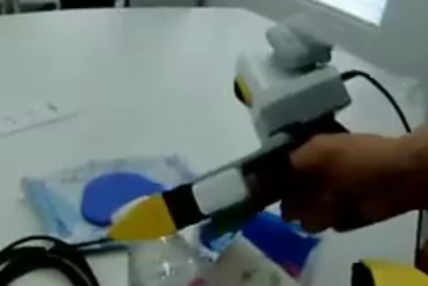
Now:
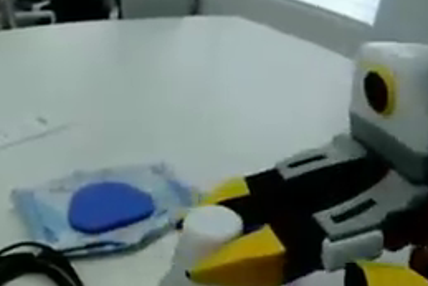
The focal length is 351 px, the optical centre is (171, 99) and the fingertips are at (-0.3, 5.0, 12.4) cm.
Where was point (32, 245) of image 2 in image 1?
[44, 239]
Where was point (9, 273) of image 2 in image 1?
[19, 268]
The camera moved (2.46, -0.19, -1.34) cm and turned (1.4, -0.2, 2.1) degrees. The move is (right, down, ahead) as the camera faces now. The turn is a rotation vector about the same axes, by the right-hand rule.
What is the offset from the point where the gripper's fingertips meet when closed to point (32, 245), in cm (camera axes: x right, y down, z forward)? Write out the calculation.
In image 1: (44, 239)
Lens distortion: too large to triangulate
Estimated depth ≈ 32.5 cm
Right of the camera ≈ -14.6 cm
Down from the camera ≈ 15.3 cm
Offset = (right, down, depth) - fingertips = (-14.6, 15.3, 32.5) - (-0.3, 5.0, 12.4) = (-14.3, 10.3, 20.1) cm
Between the fingers? no
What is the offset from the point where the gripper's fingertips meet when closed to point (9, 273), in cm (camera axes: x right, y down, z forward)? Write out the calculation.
In image 1: (19, 268)
Lens distortion: too large to triangulate
Estimated depth ≈ 29.2 cm
Right of the camera ≈ -16.2 cm
Down from the camera ≈ 17.3 cm
Offset = (right, down, depth) - fingertips = (-16.2, 17.3, 29.2) - (-0.3, 5.0, 12.4) = (-15.9, 12.3, 16.8) cm
Between the fingers? no
